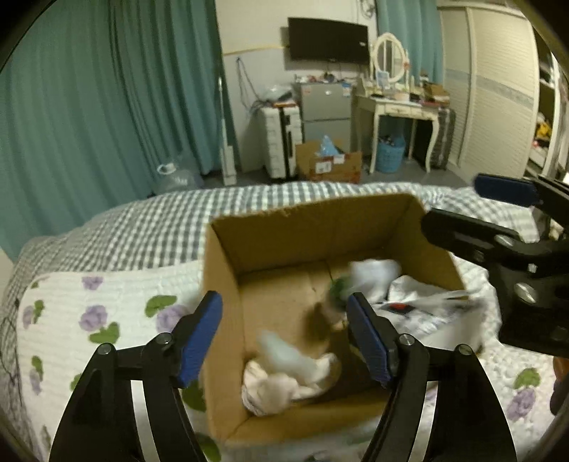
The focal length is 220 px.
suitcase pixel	[281, 142]
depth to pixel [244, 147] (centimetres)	181.4
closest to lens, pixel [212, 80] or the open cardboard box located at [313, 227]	open cardboard box located at [313, 227]
